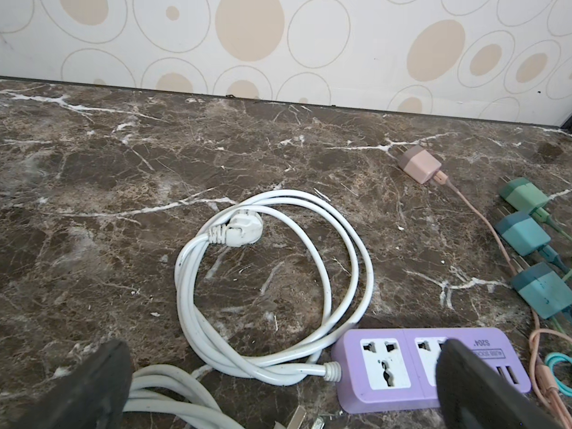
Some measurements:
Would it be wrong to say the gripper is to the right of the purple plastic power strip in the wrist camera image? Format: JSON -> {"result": "yes"}
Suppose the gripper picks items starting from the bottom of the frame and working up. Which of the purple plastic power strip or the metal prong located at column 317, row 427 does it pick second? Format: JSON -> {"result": "the purple plastic power strip"}
